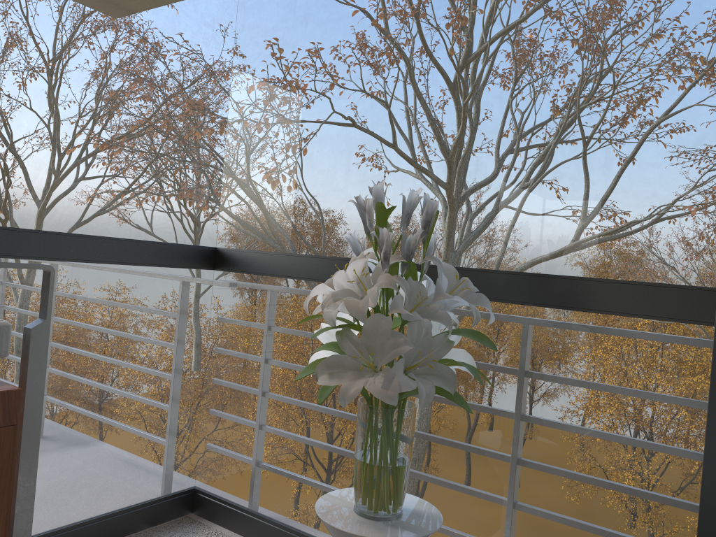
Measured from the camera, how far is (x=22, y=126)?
13.5 feet

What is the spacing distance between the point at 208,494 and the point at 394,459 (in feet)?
4.37

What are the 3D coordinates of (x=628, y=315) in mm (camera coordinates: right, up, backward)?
(700, -138, -1607)

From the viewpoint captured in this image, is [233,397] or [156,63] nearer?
[156,63]

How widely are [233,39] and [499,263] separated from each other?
9648 millimetres

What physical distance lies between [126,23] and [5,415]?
41.3 feet

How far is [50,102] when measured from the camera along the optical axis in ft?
62.9

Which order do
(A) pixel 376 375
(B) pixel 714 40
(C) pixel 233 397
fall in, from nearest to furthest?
1. (A) pixel 376 375
2. (B) pixel 714 40
3. (C) pixel 233 397

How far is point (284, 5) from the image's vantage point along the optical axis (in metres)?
5.02

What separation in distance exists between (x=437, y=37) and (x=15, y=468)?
3701mm

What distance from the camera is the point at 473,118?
15215 mm

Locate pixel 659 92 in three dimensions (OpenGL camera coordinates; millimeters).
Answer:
(6258, 3527, -12891)

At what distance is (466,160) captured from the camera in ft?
49.8

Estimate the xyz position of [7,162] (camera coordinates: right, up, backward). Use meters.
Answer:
(-2.31, 0.66, -4.08)

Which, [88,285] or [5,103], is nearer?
[5,103]

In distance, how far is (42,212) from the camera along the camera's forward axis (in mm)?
20666

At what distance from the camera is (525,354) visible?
535cm

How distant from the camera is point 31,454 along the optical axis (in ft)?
5.43

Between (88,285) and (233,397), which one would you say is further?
(233,397)

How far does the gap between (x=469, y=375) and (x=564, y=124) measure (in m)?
39.4

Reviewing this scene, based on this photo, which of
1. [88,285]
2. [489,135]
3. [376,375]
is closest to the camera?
[376,375]

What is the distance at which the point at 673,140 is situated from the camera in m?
3.36

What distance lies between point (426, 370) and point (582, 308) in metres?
0.54
